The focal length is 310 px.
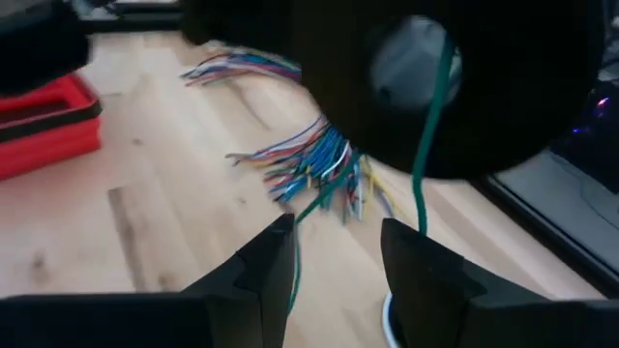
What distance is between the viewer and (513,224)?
0.340 metres

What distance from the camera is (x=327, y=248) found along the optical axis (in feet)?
0.893

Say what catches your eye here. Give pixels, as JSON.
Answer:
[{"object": "teal strand", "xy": [424, 145]}]

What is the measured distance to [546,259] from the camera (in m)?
0.312

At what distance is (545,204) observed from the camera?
63.29 inches

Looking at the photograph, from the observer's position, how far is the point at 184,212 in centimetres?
27.1

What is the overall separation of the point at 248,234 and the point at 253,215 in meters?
0.021

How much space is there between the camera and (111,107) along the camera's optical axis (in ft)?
1.149

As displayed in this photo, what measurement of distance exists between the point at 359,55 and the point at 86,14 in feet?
1.774

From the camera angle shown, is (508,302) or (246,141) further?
(246,141)

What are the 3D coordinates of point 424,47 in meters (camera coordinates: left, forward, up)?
(-0.030, 0.083, 0.034)

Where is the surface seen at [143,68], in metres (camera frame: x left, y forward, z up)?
(0.227, 0.421, 0.146)

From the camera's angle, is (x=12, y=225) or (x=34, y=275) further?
(x=12, y=225)

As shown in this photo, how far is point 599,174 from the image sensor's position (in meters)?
1.858

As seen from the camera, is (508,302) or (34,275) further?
(34,275)

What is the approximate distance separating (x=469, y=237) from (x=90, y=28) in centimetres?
57.8

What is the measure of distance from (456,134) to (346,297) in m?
0.192

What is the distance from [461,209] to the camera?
1.121 ft
